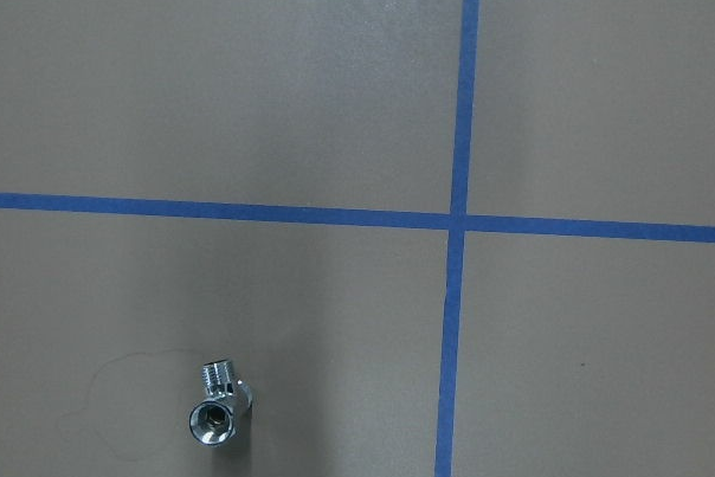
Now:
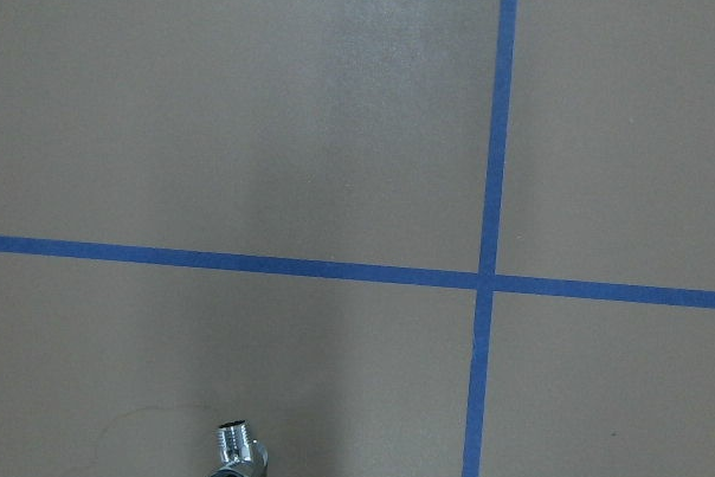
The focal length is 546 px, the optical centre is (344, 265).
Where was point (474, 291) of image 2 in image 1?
[446, 232]
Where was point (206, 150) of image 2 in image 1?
[183, 102]
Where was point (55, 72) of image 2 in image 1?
[31, 29]
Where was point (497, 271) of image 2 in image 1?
[468, 211]
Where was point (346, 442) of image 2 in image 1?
[327, 379]
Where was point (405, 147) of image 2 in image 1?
[376, 93]
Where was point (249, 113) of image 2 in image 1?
[223, 63]
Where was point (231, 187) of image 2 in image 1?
[208, 137]
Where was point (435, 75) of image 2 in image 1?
[403, 21]
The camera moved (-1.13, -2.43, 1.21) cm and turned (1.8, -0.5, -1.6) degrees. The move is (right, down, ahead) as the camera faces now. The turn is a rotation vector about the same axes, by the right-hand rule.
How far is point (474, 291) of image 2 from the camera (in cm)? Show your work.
Match in image 1: (446, 232)
Lens distortion: small
With the camera's turn undone = (446, 232) rotated by (-1.8, 0.5, 1.6) degrees = (451, 252)
Disparity in y = 252 - 291 = -39 px
Pixels from centre = 252 - 265 = -13 px
Depth = (focal length * move down - pixels from centre * move ahead) / disparity = (546 * (-2.43) - (-13) * 1.21) / (-39) = (-1326.78 - (-15.73)) / (-39) = -1311.05 / (-39) = 33.6 cm
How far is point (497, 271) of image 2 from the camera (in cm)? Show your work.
Match in image 1: (468, 211)
Lens distortion: small
With the camera's turn undone = (468, 211) rotated by (-1.8, 0.5, 1.6) degrees = (474, 232)
Disparity in y = 232 - 271 = -39 px
Pixels from centre = 232 - 265 = -33 px
Depth = (focal length * move down - pixels from centre * move ahead) / disparity = (546 * (-2.43) - (-33) * 1.21) / (-39) = (-1326.78 - (-39.93)) / (-39) = -1286.85 / (-39) = 33.0 cm
